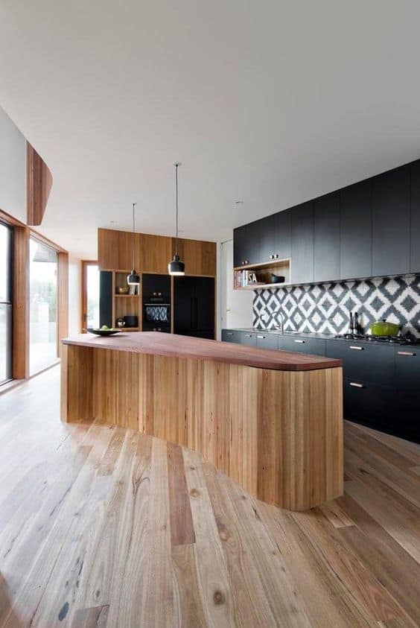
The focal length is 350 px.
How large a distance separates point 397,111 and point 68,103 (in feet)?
7.38

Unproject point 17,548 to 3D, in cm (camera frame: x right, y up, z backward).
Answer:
(-93, -113, -167)

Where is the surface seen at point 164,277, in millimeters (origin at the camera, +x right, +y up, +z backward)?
(-858, 684, -6504)

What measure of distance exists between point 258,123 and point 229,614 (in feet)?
9.35

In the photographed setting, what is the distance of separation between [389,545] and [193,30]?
2722mm

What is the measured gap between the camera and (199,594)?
1.40 meters

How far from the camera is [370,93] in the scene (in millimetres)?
2211

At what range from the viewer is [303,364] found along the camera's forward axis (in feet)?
6.57

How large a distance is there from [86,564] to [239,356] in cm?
133

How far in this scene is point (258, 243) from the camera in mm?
5344

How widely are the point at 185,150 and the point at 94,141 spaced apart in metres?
0.75

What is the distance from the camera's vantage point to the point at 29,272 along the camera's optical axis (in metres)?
5.59

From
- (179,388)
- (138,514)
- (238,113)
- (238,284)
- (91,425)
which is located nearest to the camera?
(138,514)

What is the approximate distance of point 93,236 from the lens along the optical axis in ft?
21.8

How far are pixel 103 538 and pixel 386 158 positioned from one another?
11.8 feet

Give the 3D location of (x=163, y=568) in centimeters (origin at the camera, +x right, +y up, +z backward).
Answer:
(-21, -113, -154)

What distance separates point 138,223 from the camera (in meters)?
5.59

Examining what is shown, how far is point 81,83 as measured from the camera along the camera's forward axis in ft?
6.93

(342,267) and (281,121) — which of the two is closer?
(281,121)

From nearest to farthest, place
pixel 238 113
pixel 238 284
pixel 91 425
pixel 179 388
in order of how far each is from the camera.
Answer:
pixel 238 113 < pixel 179 388 < pixel 91 425 < pixel 238 284

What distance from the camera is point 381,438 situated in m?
3.19

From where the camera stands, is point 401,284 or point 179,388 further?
point 401,284

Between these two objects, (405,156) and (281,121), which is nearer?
(281,121)
